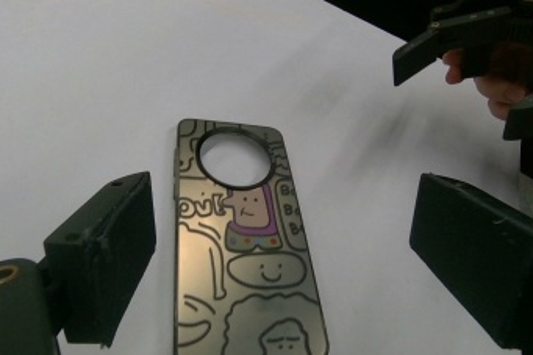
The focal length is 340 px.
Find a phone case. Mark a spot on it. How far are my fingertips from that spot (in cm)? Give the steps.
Where the fingertips would meet: at (278, 193), depth: about 11.2 cm
Phone case: at (249, 319), depth: about 17.1 cm
Forward = object depth - fingertip depth = 17.1 - 11.2 = 5.9 cm
Right of the fingertips: about -1.0 cm
Down from the fingertips: about 6.5 cm
Straight-line distance = sqrt(forward^2 + right^2 + down^2) = sqrt(5.9^2 + (-1.0)^2 + 6.5^2) = 8.8 cm
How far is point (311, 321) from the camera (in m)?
0.178
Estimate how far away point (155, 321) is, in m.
0.171
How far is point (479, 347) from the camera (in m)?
0.206
